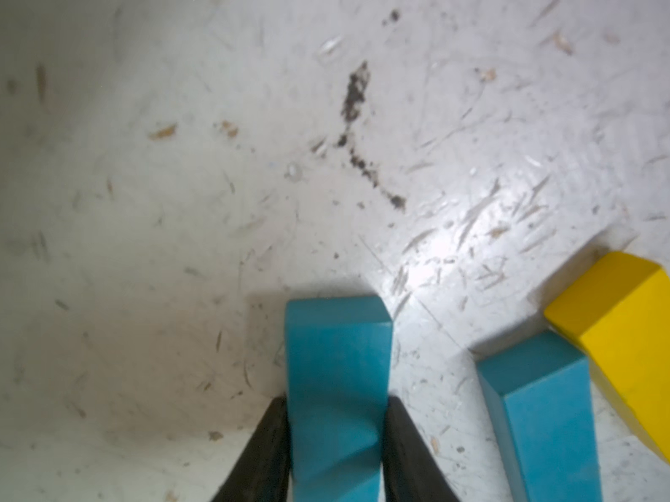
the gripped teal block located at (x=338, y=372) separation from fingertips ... 25 millimetres
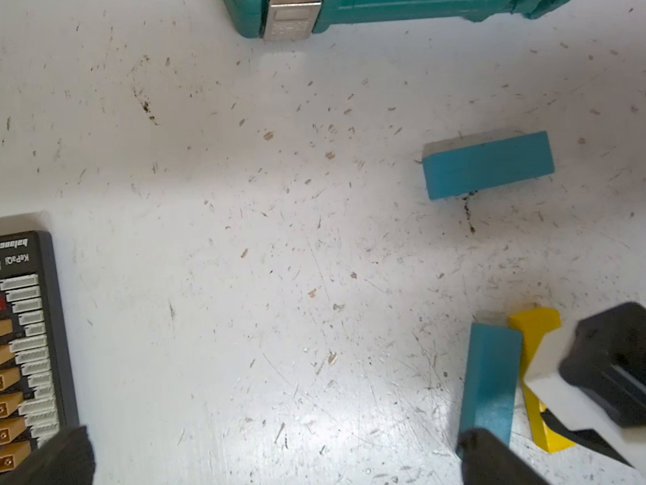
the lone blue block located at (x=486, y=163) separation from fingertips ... 248 millimetres
